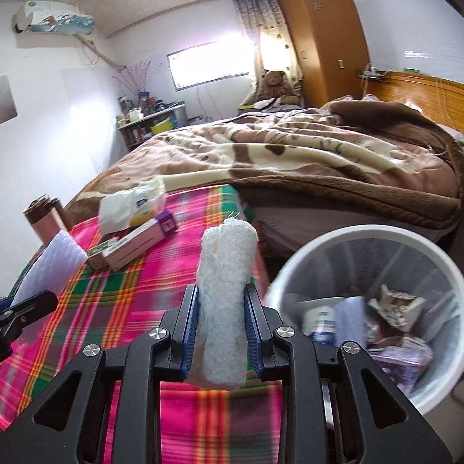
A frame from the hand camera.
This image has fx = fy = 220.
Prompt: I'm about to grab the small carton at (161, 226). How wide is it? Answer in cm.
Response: around 3.8 cm

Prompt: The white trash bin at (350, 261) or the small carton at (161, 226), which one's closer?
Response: the white trash bin

